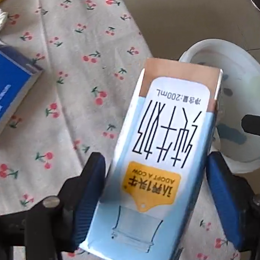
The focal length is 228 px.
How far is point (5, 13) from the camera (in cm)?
17.3
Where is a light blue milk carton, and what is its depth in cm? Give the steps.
Position in the image: (164, 156)
Edges: (114, 150), (202, 179)
Apparent span = sqrt((202 - 114)^2 + (179 - 150)^2) = 93 px
Actual span ≈ 4.5 cm
Distance from the camera = focal length * actual span / apparent span = 228 * 4.5 / 93 = 11.0 cm
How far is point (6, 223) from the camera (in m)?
0.063
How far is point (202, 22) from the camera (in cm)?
76.6
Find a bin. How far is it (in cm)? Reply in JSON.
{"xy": [238, 60], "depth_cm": 33.7}
